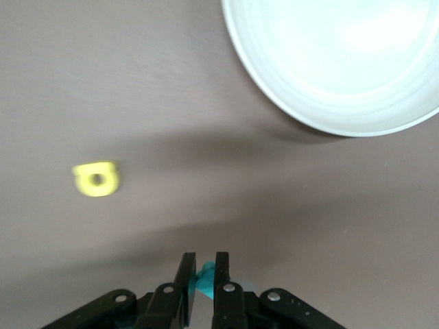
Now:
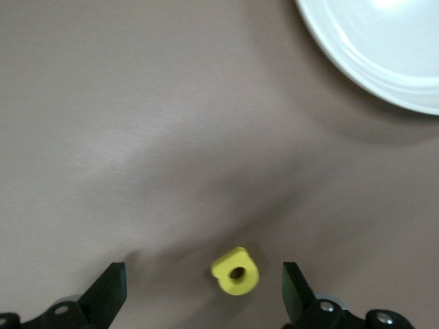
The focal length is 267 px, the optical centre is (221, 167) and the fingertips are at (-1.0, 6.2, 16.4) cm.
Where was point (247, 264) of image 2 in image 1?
[107, 174]
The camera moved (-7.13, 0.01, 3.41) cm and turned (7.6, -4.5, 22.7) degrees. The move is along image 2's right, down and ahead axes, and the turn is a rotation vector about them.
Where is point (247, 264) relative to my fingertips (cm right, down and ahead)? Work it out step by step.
Match in image 1: (107, 174)
Lens distortion: small
Without the rotation = (107, 174) rotated by (-7.6, 4.5, -22.7) degrees = (147, 248)
Disparity in x = 147 - 247 = -100 px
Pixels from centre = 147 - 221 = -74 px
Depth = (focal length × move right - pixels from centre × move ahead) / disparity = (267 × (-7.13) - (-74) × 3.41) / (-100) = (-1903.71 - (-252.34)) / (-100) = -1651.37 / (-100) = 16.5 cm
Right of the camera = (x - centre x) × depth / focal length = (247 - 221) × 16.5 / 267 = 1.6 cm
Down from the camera = (y - centre y) × depth / focal length = (264 - 167) × 16.5 / 267 = 6.0 cm
From the fingertips = (right, down, depth) - fingertips = (1.6, 6.0, 16.5) - (-1.0, 6.2, 16.4) = (2.6, -0.2, 0.1) cm
If I closed now, would that point be between the fingertips? maybe
